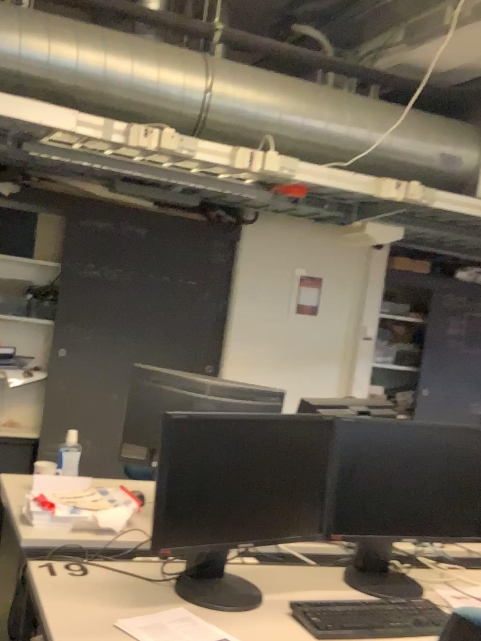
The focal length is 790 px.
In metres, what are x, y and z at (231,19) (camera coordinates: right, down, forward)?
(-0.06, -1.69, 4.51)

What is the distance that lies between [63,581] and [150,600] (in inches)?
9.7

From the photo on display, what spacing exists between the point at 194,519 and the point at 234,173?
2179mm

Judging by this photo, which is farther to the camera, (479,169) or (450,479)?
(479,169)

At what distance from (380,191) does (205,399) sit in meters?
1.76

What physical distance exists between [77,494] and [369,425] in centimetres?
107

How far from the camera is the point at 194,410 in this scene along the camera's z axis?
2.14 meters

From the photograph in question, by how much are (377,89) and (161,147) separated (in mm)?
1449

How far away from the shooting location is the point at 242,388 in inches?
103

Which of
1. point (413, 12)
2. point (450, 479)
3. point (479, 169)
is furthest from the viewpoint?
point (479, 169)

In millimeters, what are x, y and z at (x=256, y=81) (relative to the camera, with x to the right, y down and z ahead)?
(74, -1118, 3753)

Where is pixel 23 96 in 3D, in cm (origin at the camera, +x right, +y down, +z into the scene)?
(-89, -91, 322)

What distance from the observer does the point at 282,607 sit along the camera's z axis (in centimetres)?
205

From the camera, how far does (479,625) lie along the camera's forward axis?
1491 mm

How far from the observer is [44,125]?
3192 mm

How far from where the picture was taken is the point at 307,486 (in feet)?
7.16

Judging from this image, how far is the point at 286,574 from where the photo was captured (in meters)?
2.33

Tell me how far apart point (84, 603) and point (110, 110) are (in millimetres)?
2199

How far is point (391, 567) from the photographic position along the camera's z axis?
2534 millimetres

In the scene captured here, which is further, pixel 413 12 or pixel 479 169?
pixel 479 169

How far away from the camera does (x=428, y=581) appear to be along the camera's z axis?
248 cm

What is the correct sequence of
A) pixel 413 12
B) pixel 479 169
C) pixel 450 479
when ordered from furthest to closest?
pixel 479 169 → pixel 413 12 → pixel 450 479
